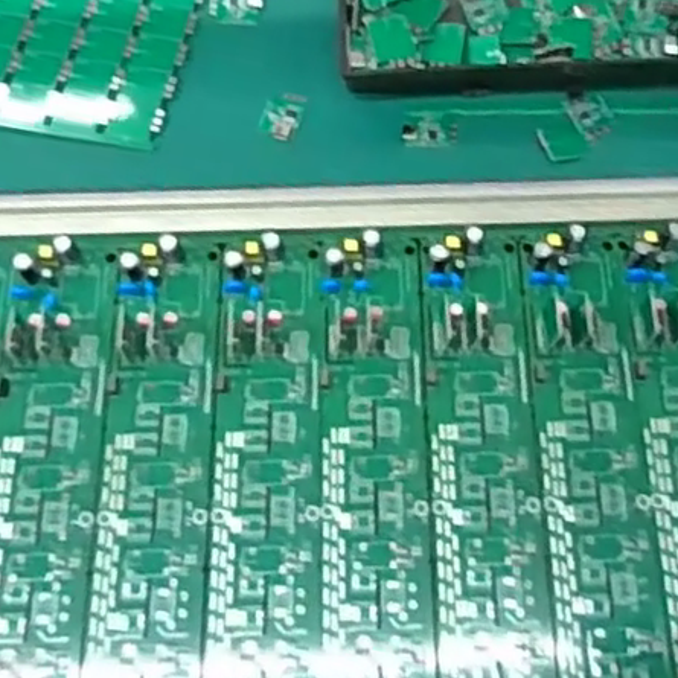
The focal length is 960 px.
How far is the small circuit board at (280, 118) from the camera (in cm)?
48.1
